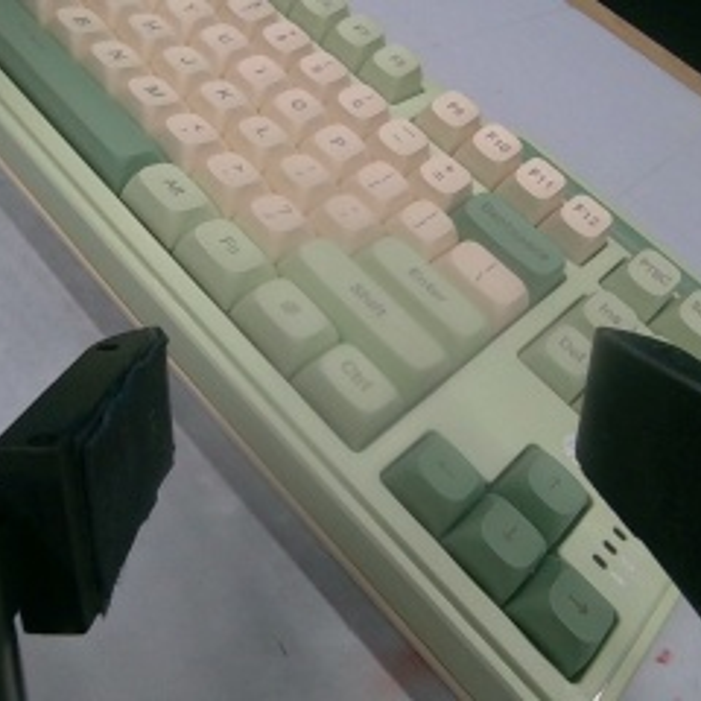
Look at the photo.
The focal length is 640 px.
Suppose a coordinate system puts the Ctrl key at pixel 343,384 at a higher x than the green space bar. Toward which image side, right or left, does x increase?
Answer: Right
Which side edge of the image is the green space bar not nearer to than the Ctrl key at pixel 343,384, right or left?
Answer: Right
